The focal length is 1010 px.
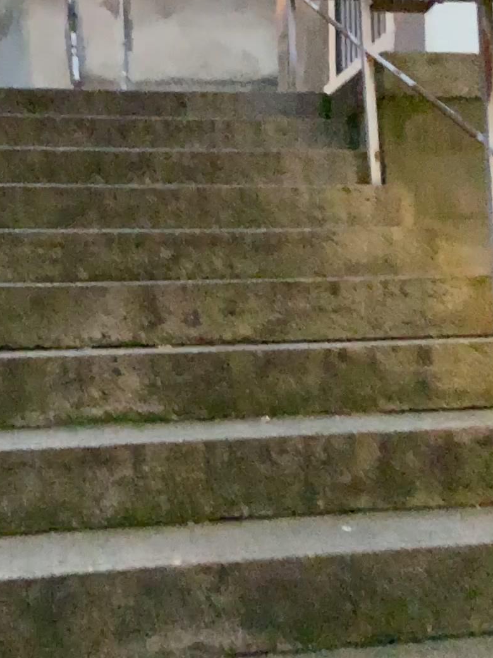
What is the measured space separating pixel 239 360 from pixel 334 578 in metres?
0.80

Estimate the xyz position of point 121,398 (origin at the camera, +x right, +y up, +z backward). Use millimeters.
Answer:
(-275, -153, -2200)

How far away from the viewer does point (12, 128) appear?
3.84m

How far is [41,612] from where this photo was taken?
1561 millimetres

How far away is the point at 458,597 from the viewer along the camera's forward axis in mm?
1707

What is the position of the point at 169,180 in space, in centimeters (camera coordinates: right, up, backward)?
(-26, 50, -338)

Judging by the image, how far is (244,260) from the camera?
2899 mm

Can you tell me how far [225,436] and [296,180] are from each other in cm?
169

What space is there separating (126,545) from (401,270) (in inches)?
56.5

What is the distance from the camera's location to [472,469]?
206 centimetres

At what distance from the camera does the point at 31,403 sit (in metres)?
2.17

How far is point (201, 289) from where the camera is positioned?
271 cm

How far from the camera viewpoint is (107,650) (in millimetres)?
1584

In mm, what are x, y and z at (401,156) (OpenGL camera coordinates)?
(567, 631, -3722)

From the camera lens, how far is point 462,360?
2493 millimetres
